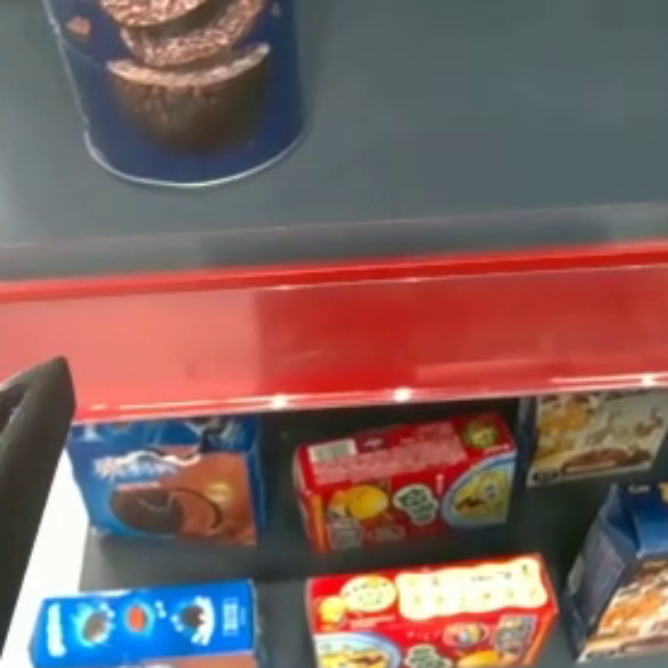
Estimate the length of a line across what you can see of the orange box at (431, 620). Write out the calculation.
Real size ≈ 15.0 cm
Edge pixels: (312, 633), (554, 608)
Apparent size = √((554 − 312)² + (633 − 608)²) = 243 px
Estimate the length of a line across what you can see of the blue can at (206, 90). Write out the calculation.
Real size ≈ 6.1 cm
Edge pixels: (75, 90), (300, 90)
Apparent size = 300 − 75 = 225 px
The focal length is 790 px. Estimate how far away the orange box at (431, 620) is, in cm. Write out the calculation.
Distance = focal length × real size / apparent size = 790 × 15.0 / 243 = 48.8 cm
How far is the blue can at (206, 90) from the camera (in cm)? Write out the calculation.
Distance = focal length × real size / apparent size = 790 × 6.1 / 225 = 21.4 cm
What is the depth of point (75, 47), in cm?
20.3
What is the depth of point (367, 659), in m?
0.51
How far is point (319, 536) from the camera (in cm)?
58.6
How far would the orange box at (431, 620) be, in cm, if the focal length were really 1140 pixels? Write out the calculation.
Distance = focal length × real size / apparent size = 1140 × 15.0 / 243 = 70.4 cm
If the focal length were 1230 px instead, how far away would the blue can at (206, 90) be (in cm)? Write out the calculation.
Distance = focal length × real size / apparent size = 1230 × 6.1 / 225 = 33.3 cm
